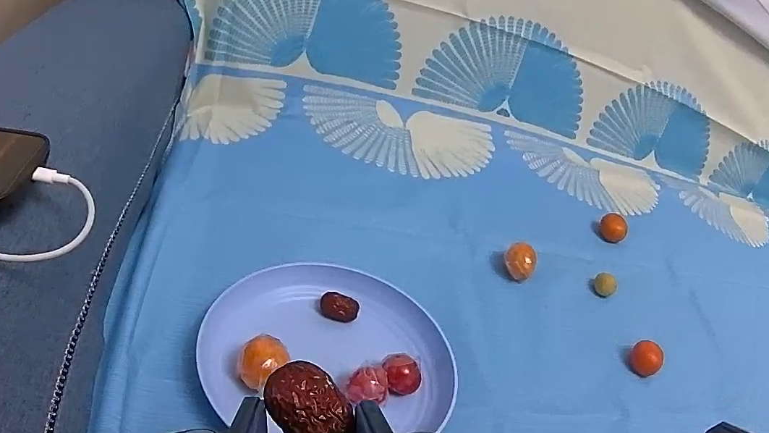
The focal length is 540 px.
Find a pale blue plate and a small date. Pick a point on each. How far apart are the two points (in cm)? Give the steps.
Pale blue plate: pixel (423, 337), depth ≈ 44.8 cm
Small date: pixel (340, 308), depth ≈ 45.5 cm
Gap across the image ≈ 7.5 cm
Depth gap = 45.5 - 44.8 = 0.7 cm
Distance = sqrt(gap across the image^2 + depth gap^2) = sqrt(7.5^2 + 0.7^2) = 7.5 cm
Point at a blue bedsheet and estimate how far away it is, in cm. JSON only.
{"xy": [510, 376], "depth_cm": 44.8}
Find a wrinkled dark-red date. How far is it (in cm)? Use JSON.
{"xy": [310, 409], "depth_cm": 13.7}
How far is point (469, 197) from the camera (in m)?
0.640
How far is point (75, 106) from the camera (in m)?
0.397
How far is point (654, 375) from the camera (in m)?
0.466
